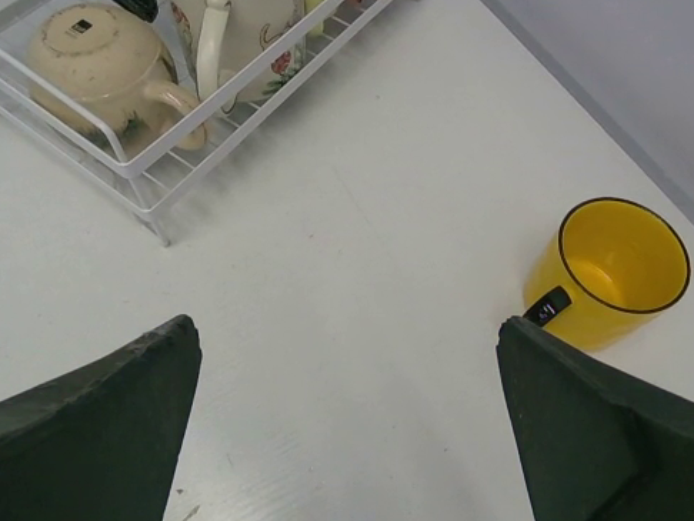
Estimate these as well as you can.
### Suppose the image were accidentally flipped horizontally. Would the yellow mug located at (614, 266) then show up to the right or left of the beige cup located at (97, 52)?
left

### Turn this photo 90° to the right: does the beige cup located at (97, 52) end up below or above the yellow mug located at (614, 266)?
above

